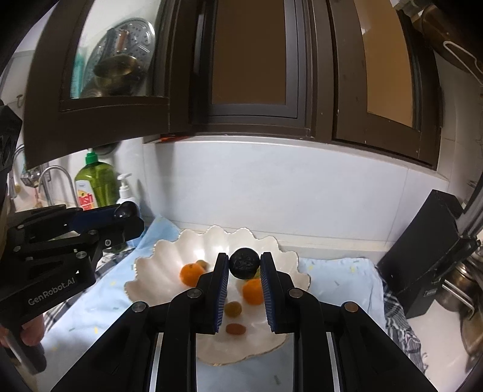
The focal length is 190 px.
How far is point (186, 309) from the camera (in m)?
0.06
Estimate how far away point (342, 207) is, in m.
0.35
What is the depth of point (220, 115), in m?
0.46
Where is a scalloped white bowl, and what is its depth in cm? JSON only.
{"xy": [156, 283], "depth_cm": 28.7}
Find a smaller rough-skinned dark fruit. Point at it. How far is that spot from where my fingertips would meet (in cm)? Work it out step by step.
Where the fingertips would meet: at (245, 258), depth ~ 12.9 cm
Smaller rough-skinned dark fruit: at (244, 264), depth ~ 11.9 cm
Ahead = object depth - fingertip depth = 11.9 - 12.9 = -1.0 cm
Right of the fingertips ~ -0.1 cm
Down from the fingertips ~ 0.1 cm
Straight-line distance = sqrt(ahead**2 + right**2 + down**2) = sqrt((-1.0)**2 + (-0.1)**2 + 0.1**2) = 1.0 cm
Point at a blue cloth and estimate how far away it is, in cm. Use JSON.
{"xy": [337, 282], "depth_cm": 31.5}
